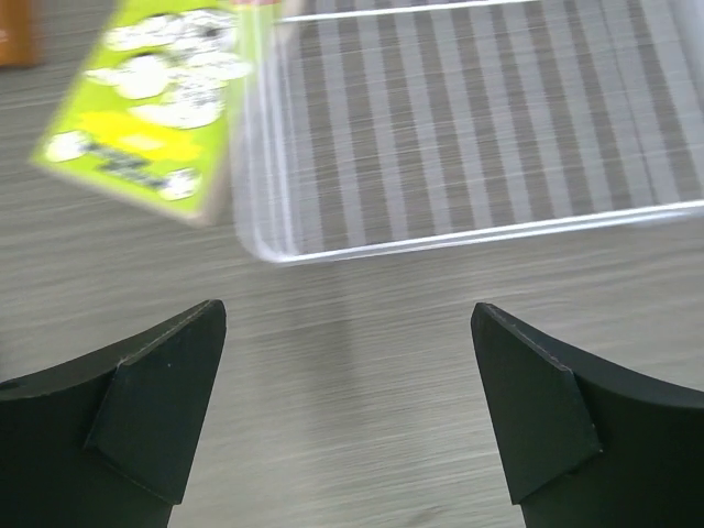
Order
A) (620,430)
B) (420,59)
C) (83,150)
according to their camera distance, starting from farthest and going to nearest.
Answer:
(420,59), (83,150), (620,430)

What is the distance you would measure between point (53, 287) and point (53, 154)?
0.10 m

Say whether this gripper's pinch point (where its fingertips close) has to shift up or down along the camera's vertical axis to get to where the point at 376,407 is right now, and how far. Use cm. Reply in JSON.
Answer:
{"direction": "down", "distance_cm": 8.1}

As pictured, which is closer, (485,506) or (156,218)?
(485,506)

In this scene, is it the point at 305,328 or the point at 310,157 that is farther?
the point at 310,157

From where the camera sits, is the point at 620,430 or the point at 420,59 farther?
the point at 420,59

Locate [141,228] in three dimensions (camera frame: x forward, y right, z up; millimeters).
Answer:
(318, -158, 26)

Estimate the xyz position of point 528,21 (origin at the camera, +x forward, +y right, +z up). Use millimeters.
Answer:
(355, 146, 202)

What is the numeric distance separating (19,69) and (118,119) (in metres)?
0.12

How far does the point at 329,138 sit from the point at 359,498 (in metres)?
0.26

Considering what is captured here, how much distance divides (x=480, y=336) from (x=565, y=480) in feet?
0.20

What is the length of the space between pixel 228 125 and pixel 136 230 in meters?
0.10

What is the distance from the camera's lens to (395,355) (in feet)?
0.99

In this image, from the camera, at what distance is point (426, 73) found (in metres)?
0.34

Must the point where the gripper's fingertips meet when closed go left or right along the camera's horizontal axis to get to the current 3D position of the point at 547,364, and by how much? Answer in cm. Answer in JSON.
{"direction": "right", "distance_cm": 4.5}

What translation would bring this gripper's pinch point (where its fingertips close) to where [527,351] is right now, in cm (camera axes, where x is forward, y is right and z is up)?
(-4.5, 4.5, -0.3)

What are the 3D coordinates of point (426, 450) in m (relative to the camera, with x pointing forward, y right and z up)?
(0.290, 0.049, -0.126)

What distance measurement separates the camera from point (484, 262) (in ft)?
1.04

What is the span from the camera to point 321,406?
0.29m

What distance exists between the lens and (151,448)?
9.8 centimetres

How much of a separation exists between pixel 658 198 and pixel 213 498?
1.274 ft

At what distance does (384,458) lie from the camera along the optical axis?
288mm

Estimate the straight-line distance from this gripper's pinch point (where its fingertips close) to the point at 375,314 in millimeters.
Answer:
161

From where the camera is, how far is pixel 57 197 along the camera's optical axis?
1.057 ft

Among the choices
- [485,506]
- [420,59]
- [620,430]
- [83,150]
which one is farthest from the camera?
[420,59]

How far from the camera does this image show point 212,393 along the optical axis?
0.29 m

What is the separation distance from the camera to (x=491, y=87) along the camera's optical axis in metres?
0.34
